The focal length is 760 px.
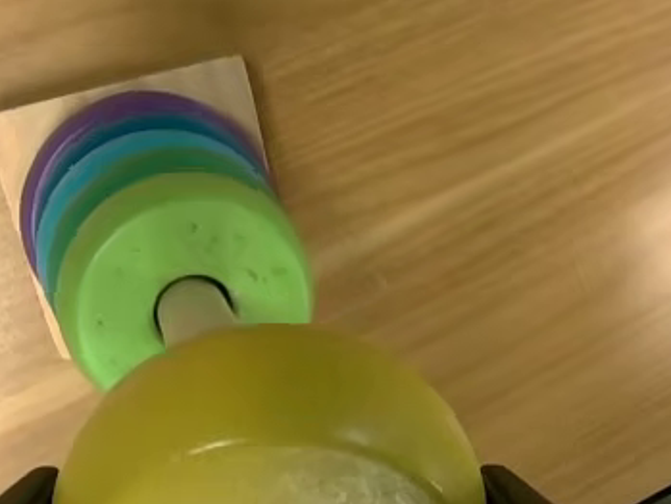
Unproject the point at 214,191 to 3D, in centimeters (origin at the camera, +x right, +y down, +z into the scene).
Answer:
(-2.4, -1.2, 14.7)

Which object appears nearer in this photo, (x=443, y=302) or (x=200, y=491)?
(x=200, y=491)

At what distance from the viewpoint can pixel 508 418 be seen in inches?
13.24

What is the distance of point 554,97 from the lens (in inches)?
11.85

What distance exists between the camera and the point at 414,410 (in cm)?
7.9

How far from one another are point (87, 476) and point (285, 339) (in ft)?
0.081

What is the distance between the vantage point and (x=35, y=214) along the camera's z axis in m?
0.201

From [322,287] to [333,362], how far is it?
21.1 centimetres

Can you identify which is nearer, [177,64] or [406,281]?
[177,64]

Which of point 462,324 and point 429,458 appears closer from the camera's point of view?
point 429,458

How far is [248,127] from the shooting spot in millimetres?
244

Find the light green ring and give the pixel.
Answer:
[106,283]

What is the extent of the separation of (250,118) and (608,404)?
218 millimetres

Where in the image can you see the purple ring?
(31,193)

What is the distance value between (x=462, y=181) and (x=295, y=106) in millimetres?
74

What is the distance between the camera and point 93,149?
0.188 metres

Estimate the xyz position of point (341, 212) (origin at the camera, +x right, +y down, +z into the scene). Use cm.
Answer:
(0.2, -1.5, 28.4)

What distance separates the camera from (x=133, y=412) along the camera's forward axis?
0.248ft

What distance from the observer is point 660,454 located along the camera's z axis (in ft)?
1.222

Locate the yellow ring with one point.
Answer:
[277, 376]
